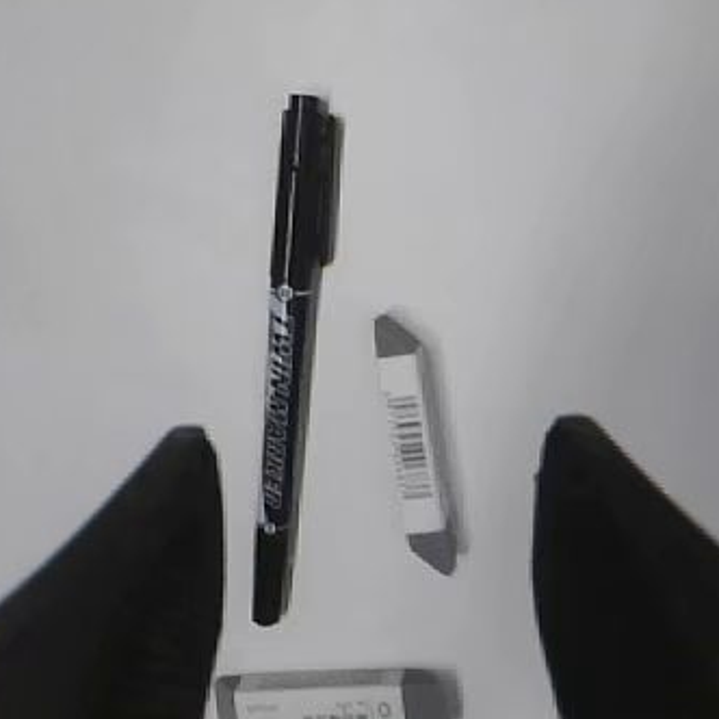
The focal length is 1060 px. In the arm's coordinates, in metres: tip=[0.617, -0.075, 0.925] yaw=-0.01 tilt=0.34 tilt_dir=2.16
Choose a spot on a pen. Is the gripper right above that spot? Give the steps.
Pen: pixel (291, 356)
Where the gripper would land: (484, 294)
Gap right in the image: about -0.047 m
Gap up in the image: about -0.015 m
Image right, in the arm's axes = (cos(yaw), sin(yaw)) = (cos(-0.01), sin(-0.01)) = (1.000, -0.010)
Image up, in the arm's axes = (-sin(yaw), cos(yaw)) = (0.010, 1.000)
Move = gap right * image right + gap up * image up = -0.047 * (1.000, -0.010) + (-0.015) * (0.010, 1.000) = (-0.047, -0.015) m
Target = tip + move = (0.617, -0.075) + (-0.047, -0.015) = (0.570, -0.090) m
Length of the move = sqrt((-0.047)^2 + (-0.015)^2) = 0.049 m
Lined up (within 0.02 m)? 0.049 >= 0.02, so no
